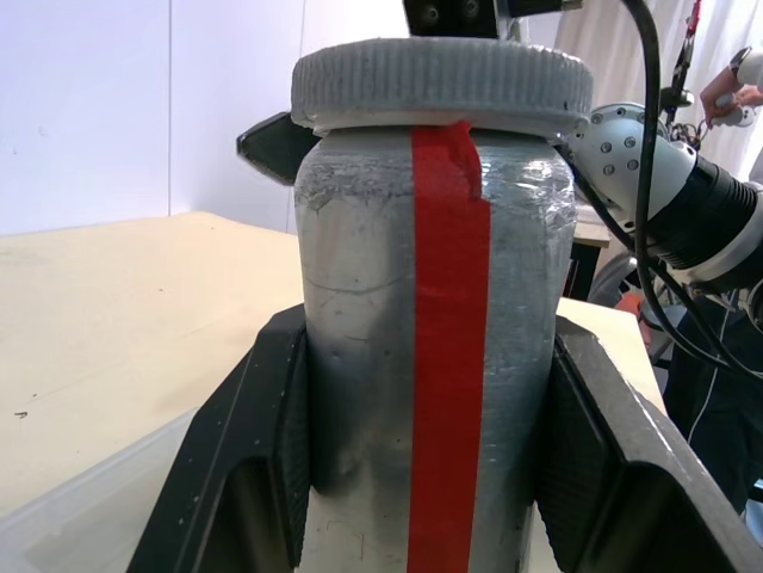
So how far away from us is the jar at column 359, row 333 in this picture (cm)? around 6.7 centimeters
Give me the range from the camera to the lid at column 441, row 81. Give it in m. around 0.061 meters
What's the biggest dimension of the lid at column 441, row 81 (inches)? around 1.8 inches
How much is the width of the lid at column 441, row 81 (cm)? around 1.1 centimeters
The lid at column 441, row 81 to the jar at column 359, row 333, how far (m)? around 0.036 meters
